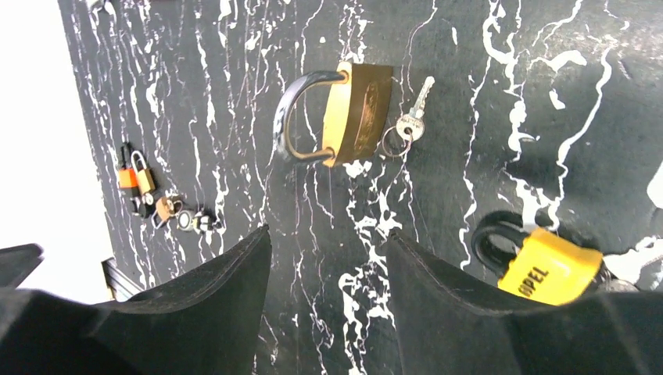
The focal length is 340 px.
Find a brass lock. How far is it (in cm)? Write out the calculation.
Position in the image: (360, 81)
Opposite edges: (326, 165), (336, 71)
Apparent size = sqrt((336 - 326)^2 + (165 - 71)^2) = 95 px
Actual size ≈ 6.0 cm
Depth = focal length * actual size / apparent size = 340 * 6.0 / 95 = 21.5 cm
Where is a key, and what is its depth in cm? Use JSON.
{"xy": [410, 123], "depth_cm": 23.5}
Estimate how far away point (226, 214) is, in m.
0.401
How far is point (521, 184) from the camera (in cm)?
20.4
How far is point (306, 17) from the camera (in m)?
0.265
